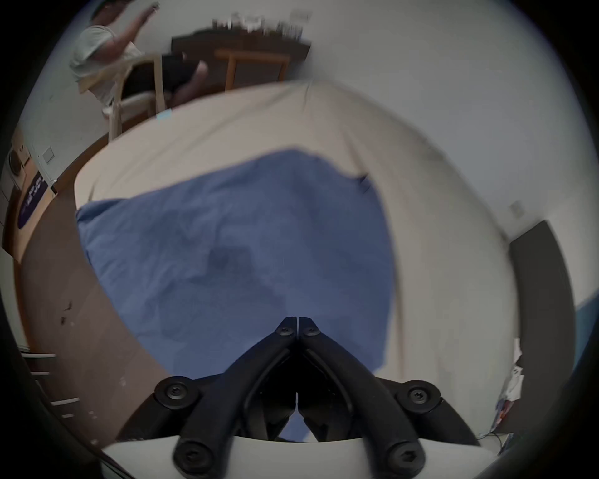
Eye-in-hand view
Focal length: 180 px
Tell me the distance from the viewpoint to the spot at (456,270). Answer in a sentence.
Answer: That's 0.334 m.
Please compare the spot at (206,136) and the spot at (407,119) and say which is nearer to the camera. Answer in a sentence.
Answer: The spot at (206,136) is nearer the lens.
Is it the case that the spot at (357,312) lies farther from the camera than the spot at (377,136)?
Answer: No.
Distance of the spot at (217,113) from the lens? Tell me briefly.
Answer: Roughly 0.315 m from the viewpoint.
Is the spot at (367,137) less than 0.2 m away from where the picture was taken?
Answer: No.
